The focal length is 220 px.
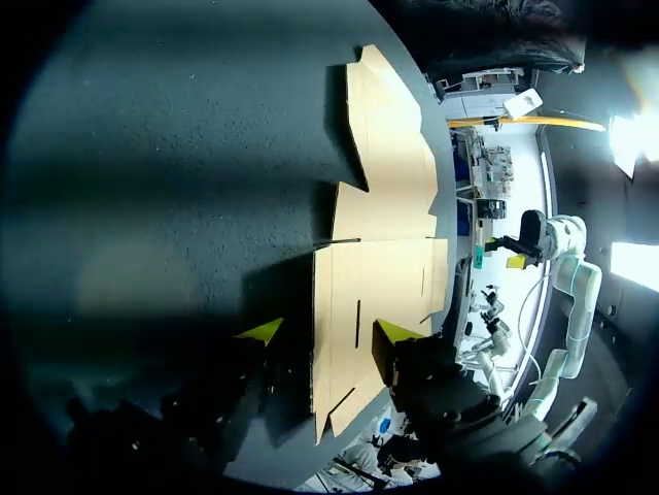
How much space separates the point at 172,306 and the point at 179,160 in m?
0.058

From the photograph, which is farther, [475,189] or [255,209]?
[475,189]

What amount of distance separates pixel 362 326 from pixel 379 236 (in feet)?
0.261

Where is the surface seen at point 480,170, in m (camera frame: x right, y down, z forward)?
(2.969, -1.422, 3.430)

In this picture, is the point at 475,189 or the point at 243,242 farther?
the point at 475,189

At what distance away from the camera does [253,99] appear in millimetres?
89

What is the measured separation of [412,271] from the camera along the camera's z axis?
0.269m

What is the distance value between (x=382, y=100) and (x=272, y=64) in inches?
5.38

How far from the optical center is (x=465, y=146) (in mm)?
3512

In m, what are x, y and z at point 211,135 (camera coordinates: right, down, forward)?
(-0.052, -0.046, 0.076)

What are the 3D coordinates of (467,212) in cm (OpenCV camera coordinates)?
(271.3, -57.8, 369.0)

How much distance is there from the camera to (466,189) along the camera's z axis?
363.8cm

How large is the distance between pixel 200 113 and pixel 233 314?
0.091m

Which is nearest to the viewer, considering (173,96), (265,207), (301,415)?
(173,96)

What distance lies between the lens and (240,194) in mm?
90

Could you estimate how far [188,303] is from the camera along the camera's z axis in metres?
0.073

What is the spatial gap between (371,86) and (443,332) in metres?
1.464

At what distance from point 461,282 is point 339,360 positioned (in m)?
1.304

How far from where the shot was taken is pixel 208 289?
8.0 centimetres

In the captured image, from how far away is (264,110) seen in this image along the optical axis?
0.311 ft

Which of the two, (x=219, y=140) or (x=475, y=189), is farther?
(x=475, y=189)

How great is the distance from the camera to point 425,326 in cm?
33.9

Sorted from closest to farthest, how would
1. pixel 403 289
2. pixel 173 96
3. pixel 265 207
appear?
pixel 173 96
pixel 265 207
pixel 403 289
